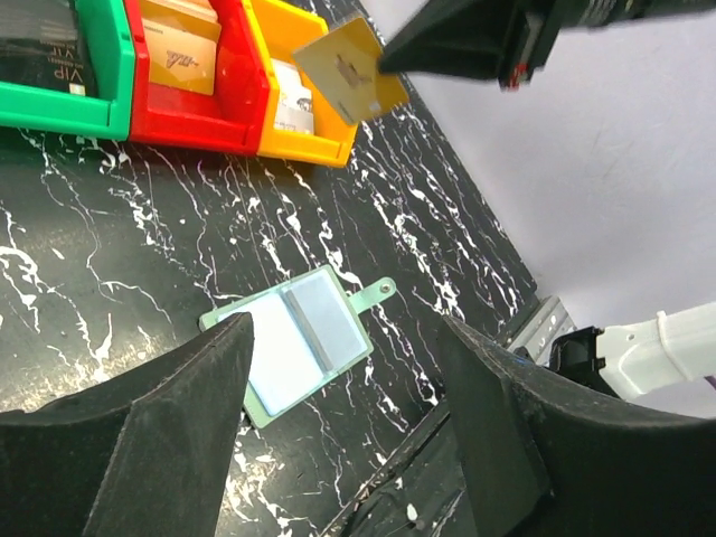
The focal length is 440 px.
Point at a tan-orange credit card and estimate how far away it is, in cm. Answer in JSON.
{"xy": [339, 62], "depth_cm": 29.7}
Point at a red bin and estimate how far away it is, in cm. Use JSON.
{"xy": [222, 122], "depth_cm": 40.3}
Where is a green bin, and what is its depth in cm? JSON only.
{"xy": [28, 106], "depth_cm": 30.8}
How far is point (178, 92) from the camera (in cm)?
44.3
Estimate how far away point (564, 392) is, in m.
0.082
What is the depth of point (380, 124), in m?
0.663
